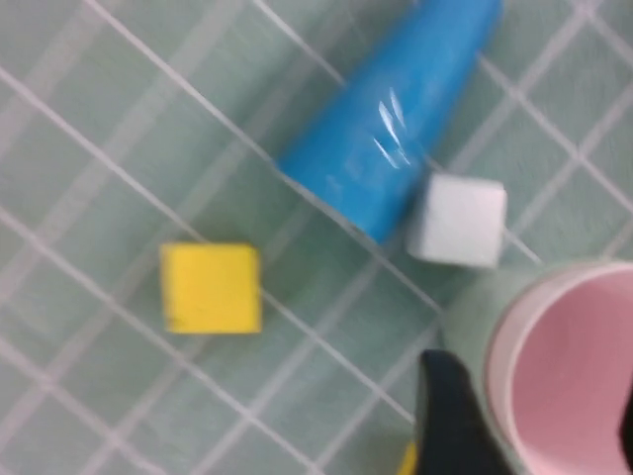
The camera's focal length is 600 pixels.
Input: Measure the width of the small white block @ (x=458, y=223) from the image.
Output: 4.0 cm or so.
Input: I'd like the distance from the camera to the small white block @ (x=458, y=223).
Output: Maybe 27.3 cm.
